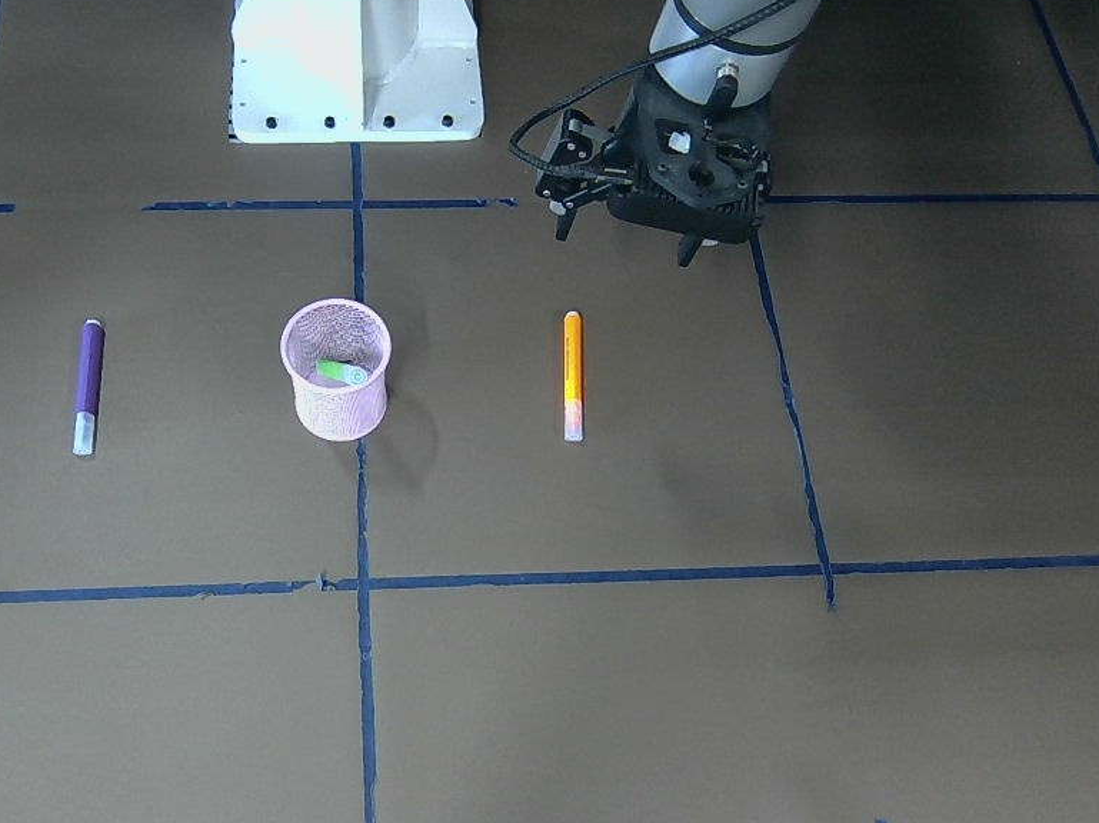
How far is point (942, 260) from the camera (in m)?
1.007
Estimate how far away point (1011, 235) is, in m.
1.017
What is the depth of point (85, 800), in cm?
75.4
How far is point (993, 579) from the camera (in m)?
0.859
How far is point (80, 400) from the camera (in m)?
0.883
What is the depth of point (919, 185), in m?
1.039
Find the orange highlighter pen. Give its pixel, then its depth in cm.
(573, 323), 94.1 cm
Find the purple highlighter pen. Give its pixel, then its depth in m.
(90, 357), 0.901 m
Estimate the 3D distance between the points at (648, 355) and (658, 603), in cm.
24.3
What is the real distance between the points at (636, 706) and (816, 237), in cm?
52.8
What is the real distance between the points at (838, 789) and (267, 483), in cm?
53.2
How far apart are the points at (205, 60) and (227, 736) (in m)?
0.716
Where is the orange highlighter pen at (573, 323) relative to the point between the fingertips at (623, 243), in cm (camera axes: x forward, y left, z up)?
21.9, 0.5, -2.7
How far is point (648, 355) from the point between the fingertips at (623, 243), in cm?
23.2
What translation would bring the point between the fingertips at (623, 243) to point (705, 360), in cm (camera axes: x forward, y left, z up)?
21.8, -12.0, -6.2
